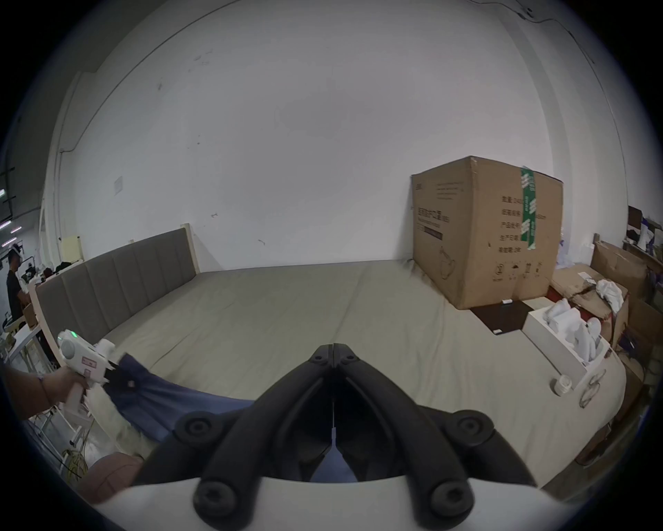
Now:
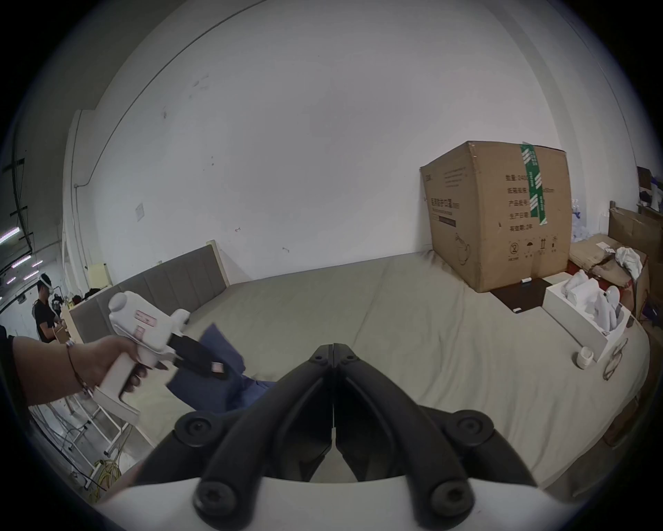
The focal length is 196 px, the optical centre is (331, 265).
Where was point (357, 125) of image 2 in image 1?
[354, 123]
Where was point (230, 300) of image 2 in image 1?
[198, 290]
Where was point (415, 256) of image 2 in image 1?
[394, 263]
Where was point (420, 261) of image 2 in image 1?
[400, 269]
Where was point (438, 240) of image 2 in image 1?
[420, 250]
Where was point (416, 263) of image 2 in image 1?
[395, 272]
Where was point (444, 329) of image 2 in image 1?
[423, 345]
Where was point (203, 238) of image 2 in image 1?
[178, 222]
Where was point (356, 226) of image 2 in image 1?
[337, 226]
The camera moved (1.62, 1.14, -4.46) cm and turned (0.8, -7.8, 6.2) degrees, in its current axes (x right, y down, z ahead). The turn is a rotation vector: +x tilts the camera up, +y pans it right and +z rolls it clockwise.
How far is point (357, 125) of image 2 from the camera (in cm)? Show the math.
Match in image 1: (354, 123)
Lens distortion: too large to triangulate
Depth ≈ 96.1 cm
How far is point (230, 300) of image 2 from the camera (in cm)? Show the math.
Match in image 1: (198, 290)
Lens distortion: too large to triangulate
Depth ≈ 105.7 cm
